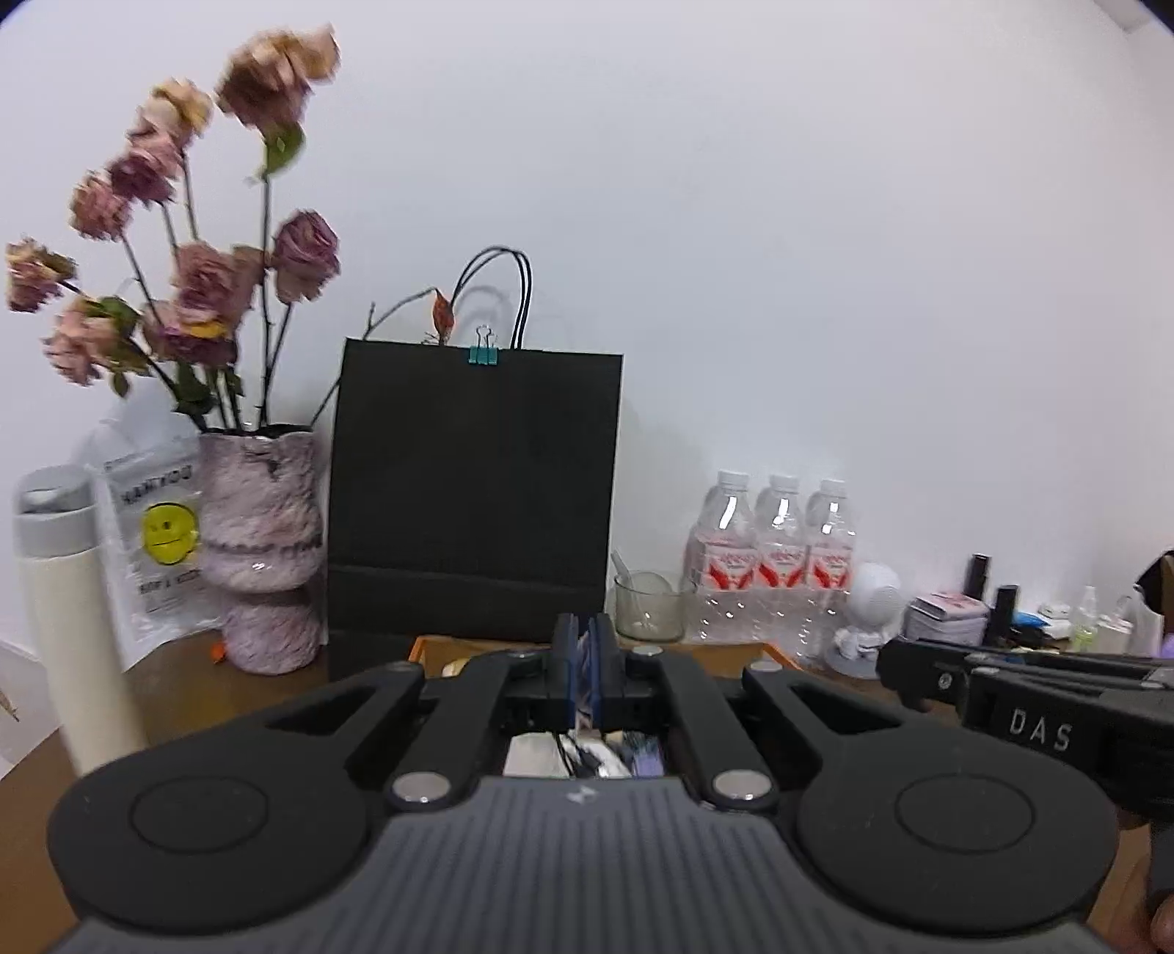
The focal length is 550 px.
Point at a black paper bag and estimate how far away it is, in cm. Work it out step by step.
Position in the image: (477, 492)
Edges: (469, 640), (477, 347)
Apparent size = sqrt((477 - 469)**2 + (640 - 347)**2) = 293 px
Physical size ~ 26.0 cm
Depth = focal length * physical size / apparent size = 550 * 26.0 / 293 = 48.8 cm
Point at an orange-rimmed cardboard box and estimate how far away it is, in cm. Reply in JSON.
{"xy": [734, 649], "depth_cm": 49.5}
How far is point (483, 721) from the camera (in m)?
0.075
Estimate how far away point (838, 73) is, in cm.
51.6
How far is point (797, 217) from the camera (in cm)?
55.1
